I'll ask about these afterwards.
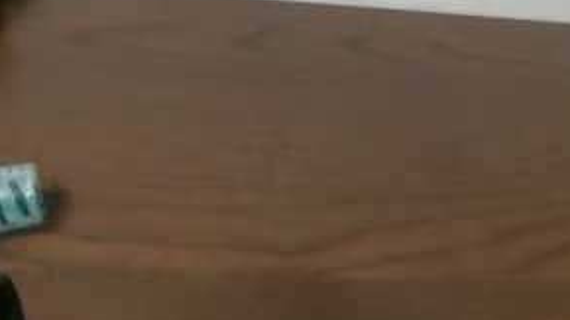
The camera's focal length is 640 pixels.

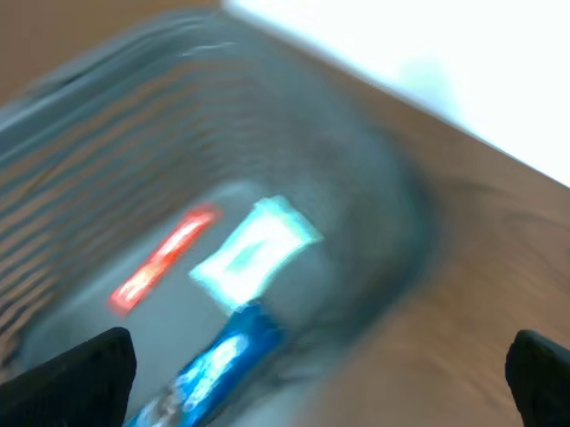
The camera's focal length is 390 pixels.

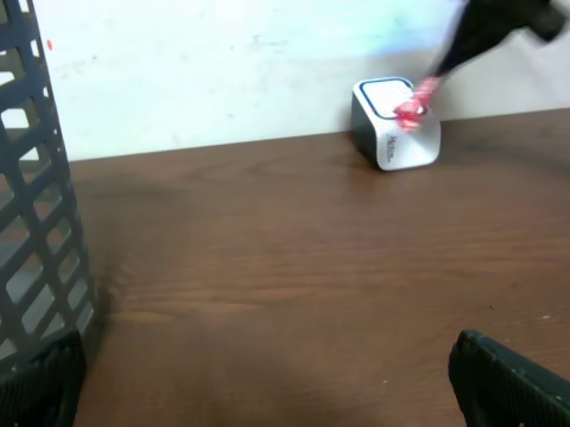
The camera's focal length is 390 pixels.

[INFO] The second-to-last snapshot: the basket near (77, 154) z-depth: 354 millimeters.
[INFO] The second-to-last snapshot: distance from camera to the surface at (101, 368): 89 millimeters.
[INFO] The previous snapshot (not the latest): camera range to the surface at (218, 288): 490 millimeters.
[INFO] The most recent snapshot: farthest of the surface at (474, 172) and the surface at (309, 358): The surface at (474, 172).
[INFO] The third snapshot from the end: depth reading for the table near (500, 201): 373 millimeters.
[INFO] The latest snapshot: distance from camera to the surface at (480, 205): 442 millimeters.
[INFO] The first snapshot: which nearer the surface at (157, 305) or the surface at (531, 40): The surface at (157, 305).
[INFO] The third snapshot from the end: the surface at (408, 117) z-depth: 440 millimeters.
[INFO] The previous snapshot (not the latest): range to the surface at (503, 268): 517 millimeters.
